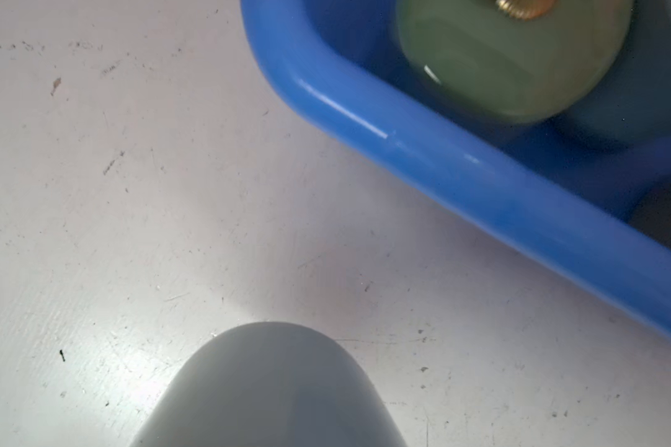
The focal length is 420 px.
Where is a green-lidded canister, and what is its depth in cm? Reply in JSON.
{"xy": [513, 1], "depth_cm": 14.0}
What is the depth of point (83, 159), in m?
0.253
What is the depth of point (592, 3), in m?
0.145
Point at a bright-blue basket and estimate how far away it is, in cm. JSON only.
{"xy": [546, 195], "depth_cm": 11.3}
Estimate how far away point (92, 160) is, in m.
0.253
